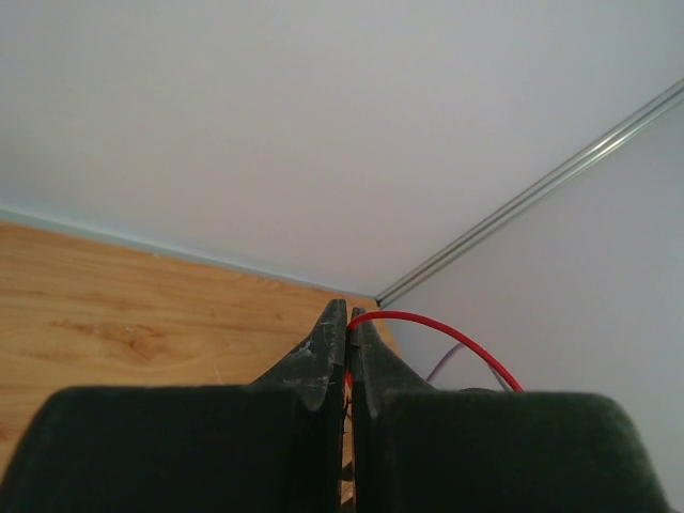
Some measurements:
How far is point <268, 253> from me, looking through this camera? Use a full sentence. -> From the lens, point <268, 253> is about 787 mm away.
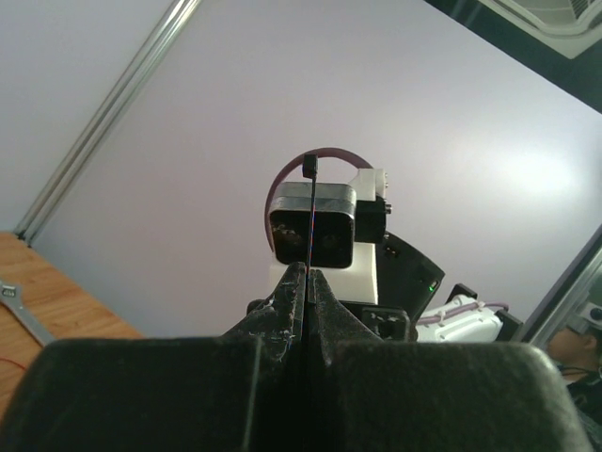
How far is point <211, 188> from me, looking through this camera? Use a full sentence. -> From the lens, point <211, 188> is about 818 mm away.
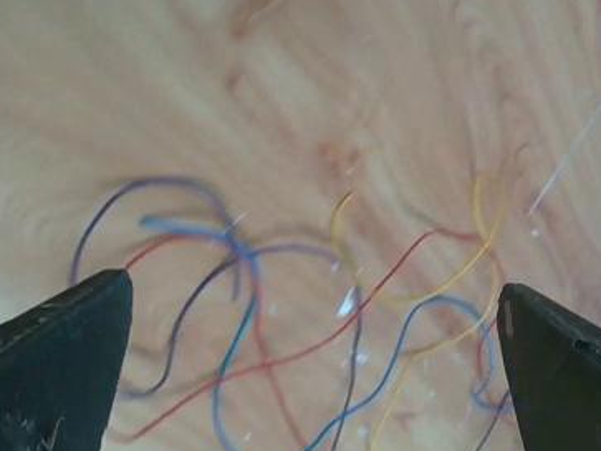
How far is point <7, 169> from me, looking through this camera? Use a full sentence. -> From the lens, point <7, 169> is about 228 mm away.
